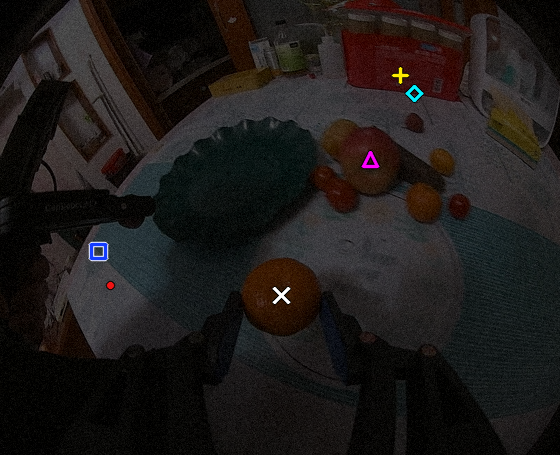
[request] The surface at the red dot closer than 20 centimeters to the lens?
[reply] No
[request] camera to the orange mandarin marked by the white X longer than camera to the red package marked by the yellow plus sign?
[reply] No
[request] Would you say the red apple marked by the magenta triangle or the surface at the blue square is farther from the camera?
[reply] The surface at the blue square
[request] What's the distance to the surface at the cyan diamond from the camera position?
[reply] Roughly 33.4 centimeters
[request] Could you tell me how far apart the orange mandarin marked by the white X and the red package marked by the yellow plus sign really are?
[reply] Roughly 50.9 centimeters
